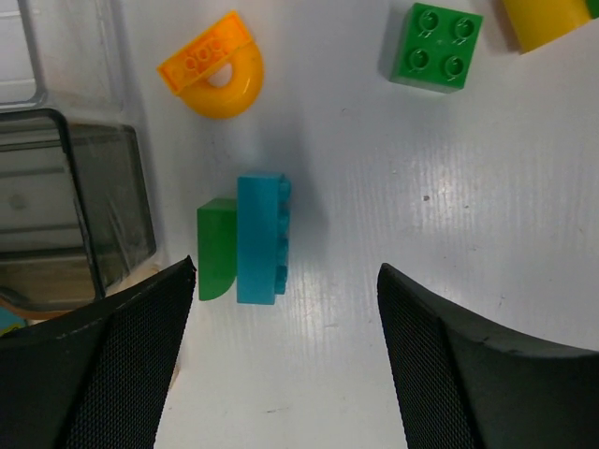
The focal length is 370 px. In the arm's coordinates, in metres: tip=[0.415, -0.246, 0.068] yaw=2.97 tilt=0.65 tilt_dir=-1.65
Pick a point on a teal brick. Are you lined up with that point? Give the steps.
Teal brick: at (260, 238)
Spot straight below the gripper: (293, 240)
Gap right in the picture: about -0.014 m
Gap up in the picture: about 0.006 m
Picture right, in the arm's axes = (cos(yaw), sin(yaw)) = (cos(2.97), sin(2.97)) = (-0.985, 0.171)
Picture up, in the arm's axes = (-sin(yaw), cos(yaw)) = (-0.171, -0.985)
Move = gap right * picture right + gap up * picture up = -0.014 * (-0.985, 0.171) + 0.006 * (-0.171, -0.985) = (0.013, -0.008) m
Goal = tip + move = (0.415, -0.246) + (0.013, -0.008) = (0.428, -0.254) m
Distance to move = sqrt(0.013^2 + (-0.008)^2) = 0.015 m
Lined up (within 0.02 m)? 0.015 < 0.02, so yes
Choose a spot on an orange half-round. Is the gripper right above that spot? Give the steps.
Orange half-round: at (213, 76)
Spot straight below the gripper: (293, 240)
Gap right in the picture: about -0.043 m
Gap up in the picture: about 0.082 m
Picture right, in the arm's axes = (cos(yaw), sin(yaw)) = (cos(2.97), sin(2.97)) = (-0.985, 0.171)
Picture up, in the arm's axes = (-sin(yaw), cos(yaw)) = (-0.171, -0.985)
Move = gap right * picture right + gap up * picture up = -0.043 * (-0.985, 0.171) + 0.082 * (-0.171, -0.985) = (0.028, -0.088) m
Goal = tip + move = (0.415, -0.246) + (0.028, -0.088) = (0.443, -0.334) m
Distance to move = sqrt(0.028^2 + (-0.088)^2) = 0.092 m
Lined up (within 0.02 m)? 0.092 >= 0.02, so no
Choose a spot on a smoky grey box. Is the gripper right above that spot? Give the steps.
Smoky grey box: at (80, 192)
Spot straight below the gripper: (293, 240)
Gap right in the picture: about -0.079 m
Gap up in the picture: about 0.031 m
Picture right, in the arm's axes = (cos(yaw), sin(yaw)) = (cos(2.97), sin(2.97)) = (-0.985, 0.171)
Picture up, in the arm's axes = (-sin(yaw), cos(yaw)) = (-0.171, -0.985)
Move = gap right * picture right + gap up * picture up = -0.079 * (-0.985, 0.171) + 0.031 * (-0.171, -0.985) = (0.073, -0.044) m
Goal = tip + move = (0.415, -0.246) + (0.073, -0.044) = (0.488, -0.290) m
Distance to move = sqrt(0.073^2 + (-0.044)^2) = 0.085 m
Lined up (within 0.02 m)? 0.085 >= 0.02, so no
